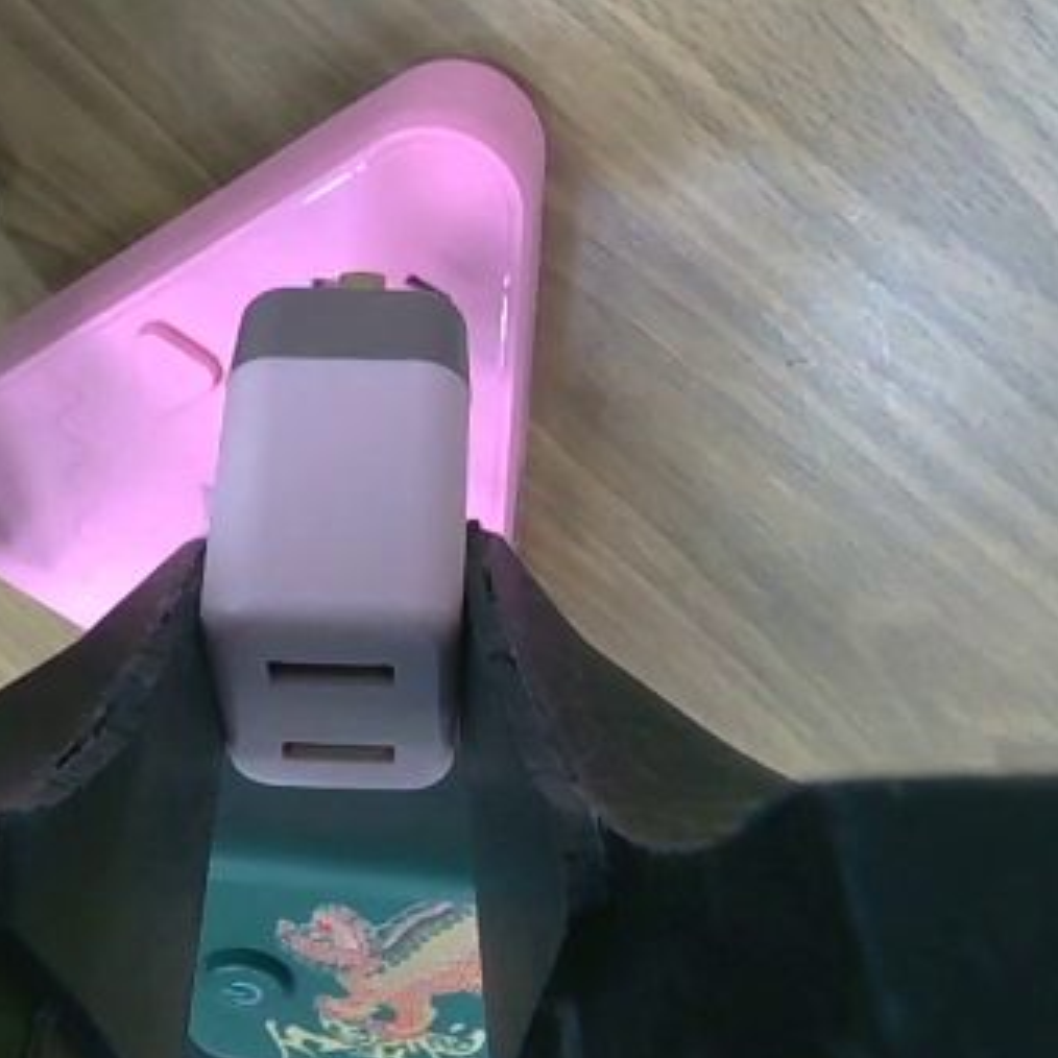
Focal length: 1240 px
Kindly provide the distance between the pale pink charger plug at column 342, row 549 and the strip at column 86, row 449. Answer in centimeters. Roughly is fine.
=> 11 cm
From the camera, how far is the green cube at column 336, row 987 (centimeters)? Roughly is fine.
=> 19 cm
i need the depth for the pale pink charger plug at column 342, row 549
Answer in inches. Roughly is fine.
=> 5 in
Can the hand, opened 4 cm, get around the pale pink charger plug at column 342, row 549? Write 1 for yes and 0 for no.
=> 1
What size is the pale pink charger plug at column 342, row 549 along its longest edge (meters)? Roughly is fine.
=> 0.06 m
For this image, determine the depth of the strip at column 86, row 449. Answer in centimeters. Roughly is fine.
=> 22 cm
